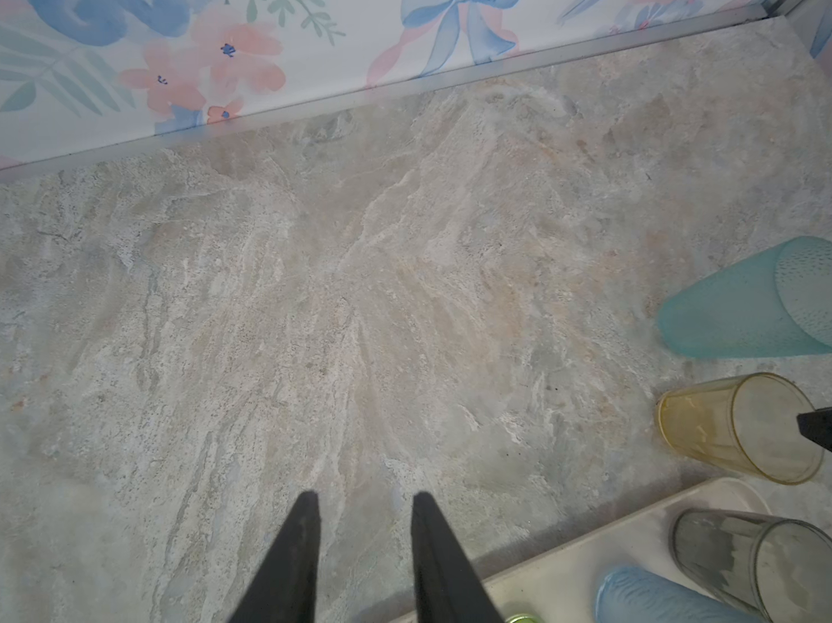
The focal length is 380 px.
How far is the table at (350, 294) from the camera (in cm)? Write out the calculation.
Physical size ~ 41.0 cm
Edge pixels: (313, 118), (411, 574)
Size in the image = sqrt((411 - 313)**2 + (574 - 118)**2) = 466 px
Distance = focal length * physical size / size in the image = 380 * 41.0 / 466 = 33.4 cm
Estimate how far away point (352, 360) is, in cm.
34.2
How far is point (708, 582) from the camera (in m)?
0.286
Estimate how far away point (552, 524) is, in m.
0.321
